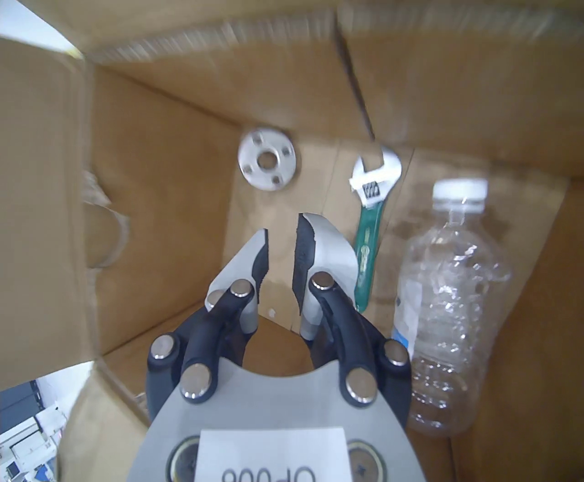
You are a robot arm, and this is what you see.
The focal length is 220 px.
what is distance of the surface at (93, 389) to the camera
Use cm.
The depth is 16.2 cm.
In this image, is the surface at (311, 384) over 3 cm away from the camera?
yes
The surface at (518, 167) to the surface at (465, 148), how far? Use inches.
It comes to 1.9 in.
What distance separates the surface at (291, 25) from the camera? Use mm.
Close to 65 mm.
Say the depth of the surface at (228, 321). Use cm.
The surface at (228, 321) sits about 7.7 cm away.
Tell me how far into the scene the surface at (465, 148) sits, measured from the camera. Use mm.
Roughly 138 mm from the viewpoint.
